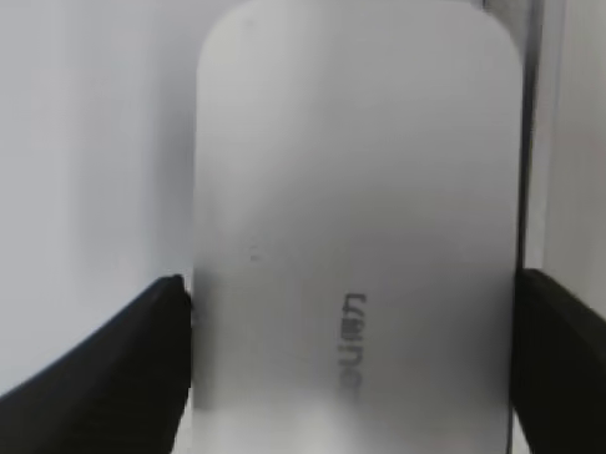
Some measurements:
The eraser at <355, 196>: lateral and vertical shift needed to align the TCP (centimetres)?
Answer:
right by 0.2 and up by 2.7
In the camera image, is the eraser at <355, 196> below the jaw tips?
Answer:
no
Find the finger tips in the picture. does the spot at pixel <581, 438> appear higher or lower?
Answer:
lower
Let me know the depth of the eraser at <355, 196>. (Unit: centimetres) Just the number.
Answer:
10.8
